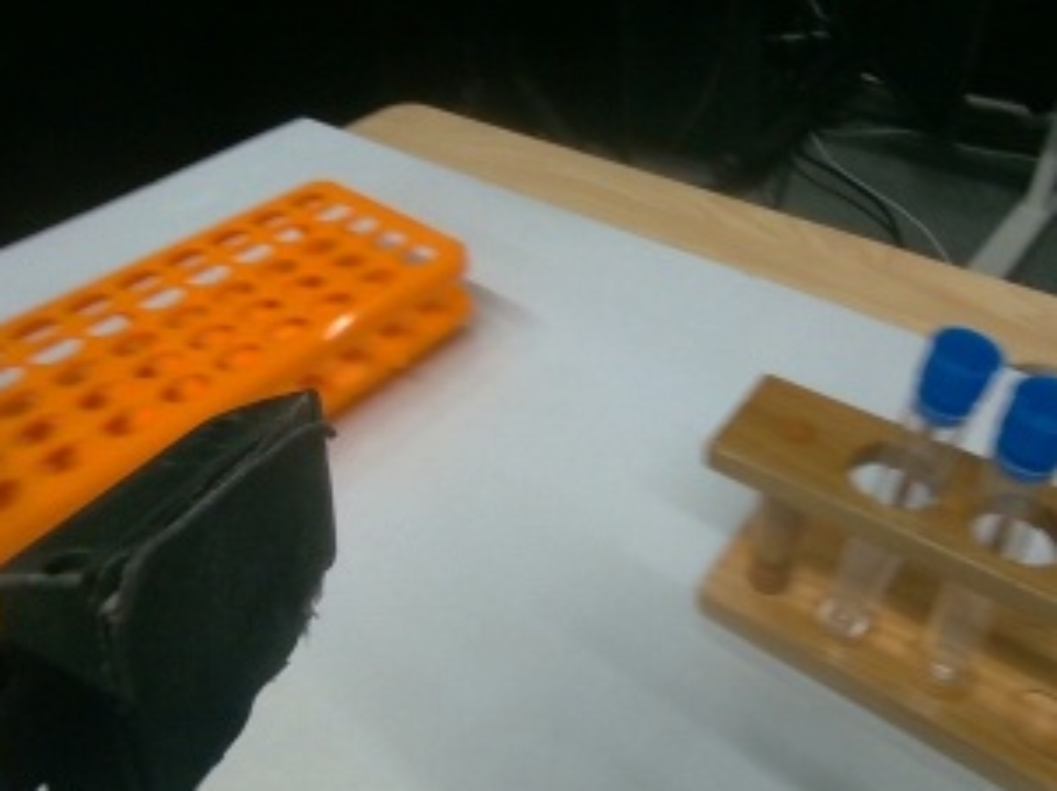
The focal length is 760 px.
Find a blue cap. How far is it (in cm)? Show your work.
Pixel: (964, 358)
Endpoints: (925, 419), (975, 335)
Size in pixels = √((975 − 925)² + (419 − 335)²) = 98 px
Actual size ≈ 2.2 cm
Distance = focal length × actual size ÷ size in pixels = 760 × 2.2 ÷ 98 = 17.1 cm
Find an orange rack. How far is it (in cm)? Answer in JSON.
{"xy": [299, 299], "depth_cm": 32.9}
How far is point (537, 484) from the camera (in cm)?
30.7
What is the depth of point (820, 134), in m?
1.953
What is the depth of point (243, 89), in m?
1.239
